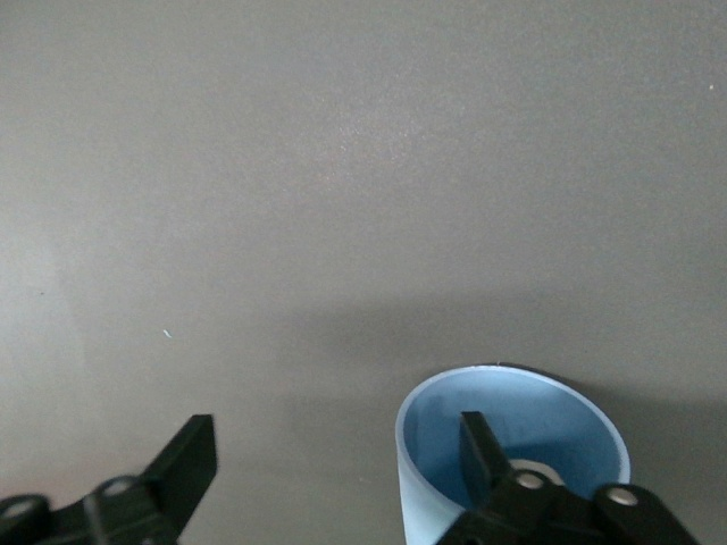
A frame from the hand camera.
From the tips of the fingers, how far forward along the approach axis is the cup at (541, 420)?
About 18 mm along the axis.
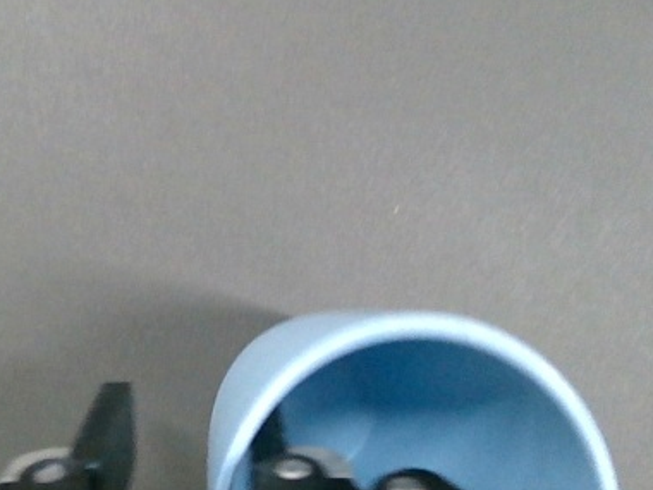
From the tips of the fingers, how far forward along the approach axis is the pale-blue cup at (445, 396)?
About 31 mm along the axis.
